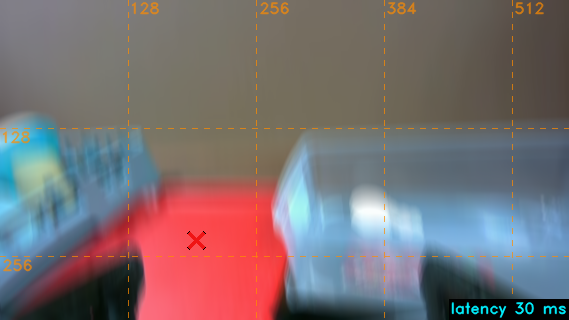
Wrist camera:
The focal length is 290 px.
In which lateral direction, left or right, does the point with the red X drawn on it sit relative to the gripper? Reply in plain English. Left, I think.
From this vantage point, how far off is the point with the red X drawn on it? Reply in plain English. The depth is 40.3 centimeters.
